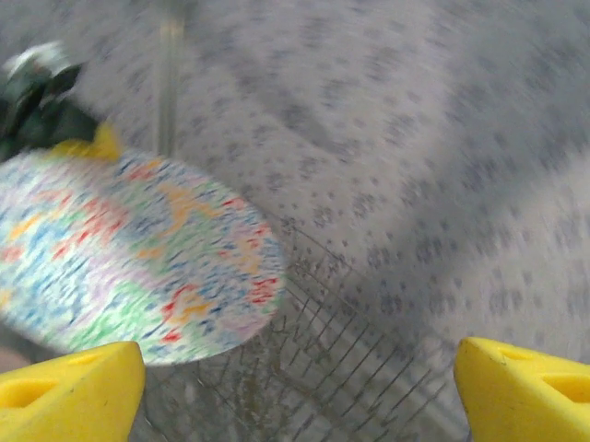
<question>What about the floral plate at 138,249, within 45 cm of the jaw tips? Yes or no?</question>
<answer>Yes.</answer>
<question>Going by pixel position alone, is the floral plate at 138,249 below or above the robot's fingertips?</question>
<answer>Above.</answer>
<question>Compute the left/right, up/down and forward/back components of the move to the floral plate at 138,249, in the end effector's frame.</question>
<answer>13.0 cm left, then 7.5 cm down, then 18.9 cm forward.</answer>
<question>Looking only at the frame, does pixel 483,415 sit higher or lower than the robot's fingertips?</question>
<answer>Lower.</answer>
